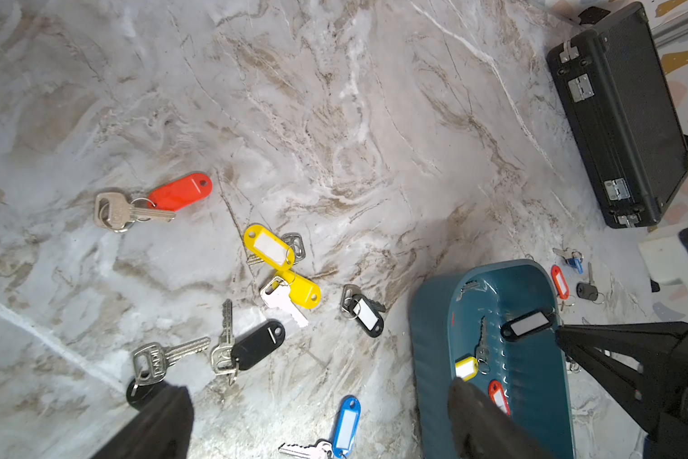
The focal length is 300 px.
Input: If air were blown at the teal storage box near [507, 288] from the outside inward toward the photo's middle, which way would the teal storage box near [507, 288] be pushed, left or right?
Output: Left.
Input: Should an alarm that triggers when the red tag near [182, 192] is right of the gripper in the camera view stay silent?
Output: Yes.
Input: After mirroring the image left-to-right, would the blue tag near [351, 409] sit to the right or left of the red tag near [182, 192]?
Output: Left.
